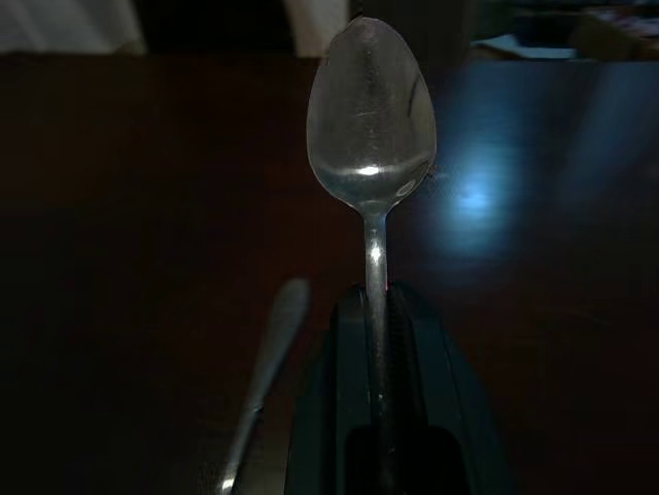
For this image, is the camera closer to the spot at (233, 404) or not, when compared with the spot at (367, 64)? Format: JSON
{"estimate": false}
Quick check: how far is the spot at (367, 64) from the spot at (233, 404), in metres? Format: JSON
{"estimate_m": 0.147}
Which of the spot at (527, 155) or the spot at (362, 330) is the shorter distance from the camera? Format: JSON
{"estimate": "spot at (362, 330)"}
i need the depth for the spot at (348, 342)
Use metres. Format: JSON
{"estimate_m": 0.082}
Compute the depth of the spot at (403, 118) in camera coordinates. Use metres. Format: JSON
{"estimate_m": 0.126}
How much distance separates the camera from the spot at (273, 375), in metres? Format: JSON
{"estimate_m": 0.193}
